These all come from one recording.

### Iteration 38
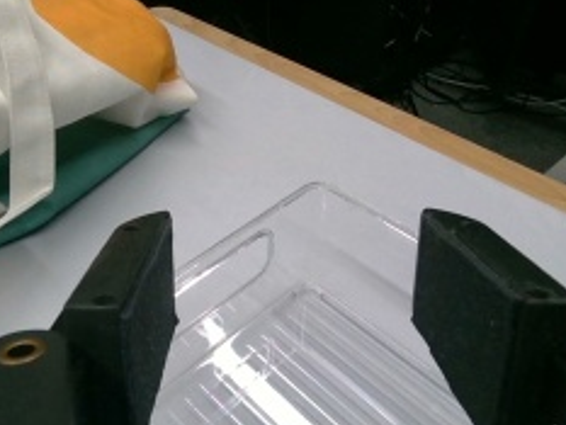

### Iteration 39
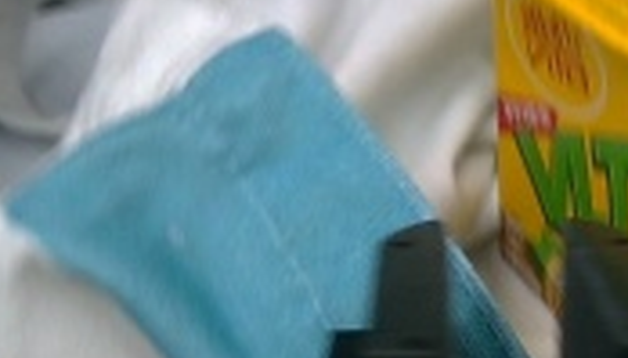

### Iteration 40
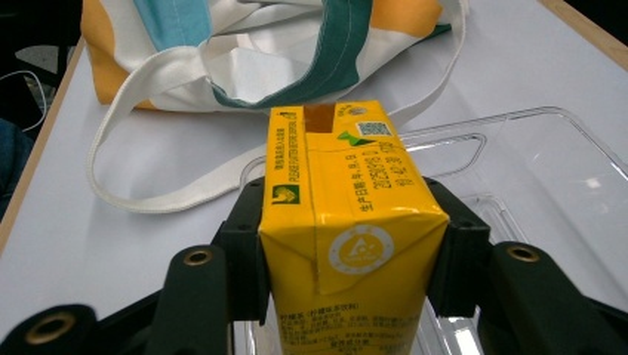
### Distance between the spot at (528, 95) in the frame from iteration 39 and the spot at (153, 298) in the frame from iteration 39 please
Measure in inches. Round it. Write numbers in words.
four inches

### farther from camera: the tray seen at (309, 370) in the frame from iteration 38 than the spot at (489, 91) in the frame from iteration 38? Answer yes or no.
no

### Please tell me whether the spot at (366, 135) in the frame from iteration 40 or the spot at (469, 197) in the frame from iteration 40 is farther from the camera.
the spot at (469, 197) in the frame from iteration 40

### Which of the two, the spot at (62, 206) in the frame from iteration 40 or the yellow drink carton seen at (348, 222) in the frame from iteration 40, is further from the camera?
the spot at (62, 206) in the frame from iteration 40

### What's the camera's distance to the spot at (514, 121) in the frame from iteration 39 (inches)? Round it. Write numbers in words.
eight inches

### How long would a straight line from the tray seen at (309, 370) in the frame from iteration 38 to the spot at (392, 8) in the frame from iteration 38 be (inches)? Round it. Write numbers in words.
sixty-one inches

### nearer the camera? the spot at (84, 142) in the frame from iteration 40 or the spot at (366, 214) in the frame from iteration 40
the spot at (366, 214) in the frame from iteration 40

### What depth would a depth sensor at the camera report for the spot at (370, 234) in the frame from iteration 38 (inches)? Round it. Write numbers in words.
fourteen inches

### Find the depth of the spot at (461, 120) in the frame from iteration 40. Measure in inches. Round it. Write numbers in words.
ten inches

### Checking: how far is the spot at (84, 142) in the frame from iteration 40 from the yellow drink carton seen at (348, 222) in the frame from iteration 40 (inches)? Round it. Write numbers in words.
eleven inches

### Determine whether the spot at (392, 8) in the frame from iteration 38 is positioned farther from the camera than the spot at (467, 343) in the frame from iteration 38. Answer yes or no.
yes

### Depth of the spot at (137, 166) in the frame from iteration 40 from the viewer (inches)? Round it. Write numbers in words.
ten inches

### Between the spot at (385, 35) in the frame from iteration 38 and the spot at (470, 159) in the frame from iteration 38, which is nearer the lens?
the spot at (470, 159) in the frame from iteration 38

